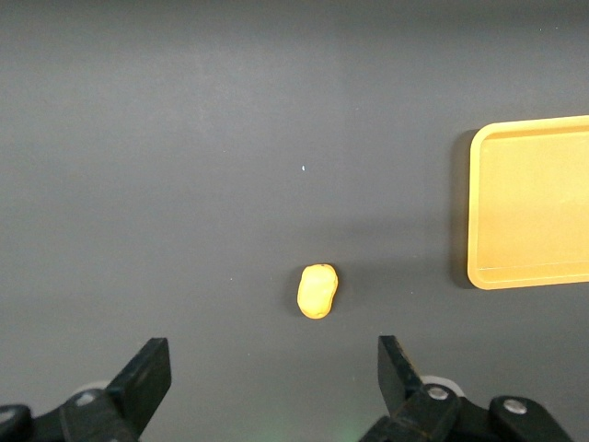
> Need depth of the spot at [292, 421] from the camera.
26.4 inches.
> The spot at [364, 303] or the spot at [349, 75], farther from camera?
The spot at [364, 303].
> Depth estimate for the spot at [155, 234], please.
23.1 inches.
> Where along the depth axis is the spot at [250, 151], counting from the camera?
22.0 inches.
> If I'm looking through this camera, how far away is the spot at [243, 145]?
21.9 inches.
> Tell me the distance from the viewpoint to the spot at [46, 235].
23.1 inches.
